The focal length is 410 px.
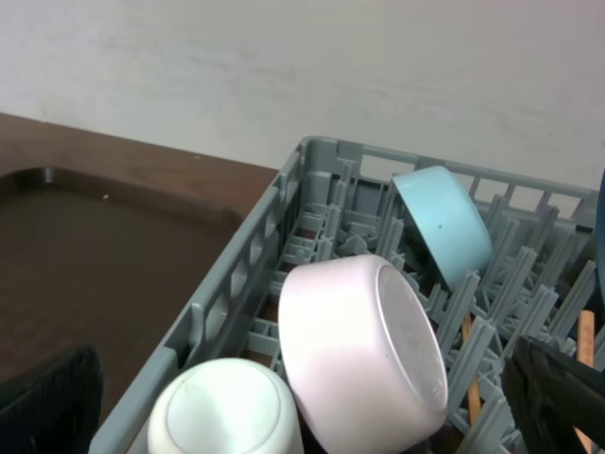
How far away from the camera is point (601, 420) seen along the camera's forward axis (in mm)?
68

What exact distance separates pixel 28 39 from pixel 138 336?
0.557 metres

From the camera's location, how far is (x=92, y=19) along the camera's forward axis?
57.7 centimetres

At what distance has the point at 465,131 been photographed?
551 mm

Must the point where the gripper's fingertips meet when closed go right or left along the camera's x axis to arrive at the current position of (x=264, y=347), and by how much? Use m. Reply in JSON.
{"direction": "left", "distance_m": 0.028}

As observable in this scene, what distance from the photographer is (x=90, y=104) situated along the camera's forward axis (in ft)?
2.092

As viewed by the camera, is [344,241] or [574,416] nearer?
[574,416]

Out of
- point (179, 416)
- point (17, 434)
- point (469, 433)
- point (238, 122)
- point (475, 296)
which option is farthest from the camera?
point (238, 122)

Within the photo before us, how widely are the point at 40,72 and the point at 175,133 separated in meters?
0.234

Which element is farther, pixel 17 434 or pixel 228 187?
pixel 228 187

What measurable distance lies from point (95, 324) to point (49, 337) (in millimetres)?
31

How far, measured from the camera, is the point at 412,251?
426 millimetres

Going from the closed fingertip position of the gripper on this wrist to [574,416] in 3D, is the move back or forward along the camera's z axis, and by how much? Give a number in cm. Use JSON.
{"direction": "back", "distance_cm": 1.9}

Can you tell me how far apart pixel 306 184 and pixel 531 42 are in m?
0.322

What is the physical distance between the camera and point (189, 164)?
599 mm

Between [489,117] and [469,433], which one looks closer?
[469,433]

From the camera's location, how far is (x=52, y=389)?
75 millimetres

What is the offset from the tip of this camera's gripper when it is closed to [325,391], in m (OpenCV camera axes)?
(0.012, 0.041, 0.093)

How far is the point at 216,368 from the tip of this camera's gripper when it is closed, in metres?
0.094

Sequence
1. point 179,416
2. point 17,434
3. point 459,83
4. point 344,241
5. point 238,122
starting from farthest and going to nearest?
point 238,122 → point 459,83 → point 344,241 → point 179,416 → point 17,434

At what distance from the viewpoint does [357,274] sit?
219mm

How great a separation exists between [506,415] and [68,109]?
0.714 meters

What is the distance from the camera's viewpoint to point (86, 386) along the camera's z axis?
87mm

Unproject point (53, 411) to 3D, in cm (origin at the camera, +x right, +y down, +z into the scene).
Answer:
(-4.6, 3.4, 7.5)

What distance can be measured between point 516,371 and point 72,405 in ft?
0.313

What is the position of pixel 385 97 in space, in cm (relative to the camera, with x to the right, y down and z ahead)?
(11.1, -17.4, 55.1)

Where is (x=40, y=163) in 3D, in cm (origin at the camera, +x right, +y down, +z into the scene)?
(-34.9, -8.5, 53.8)
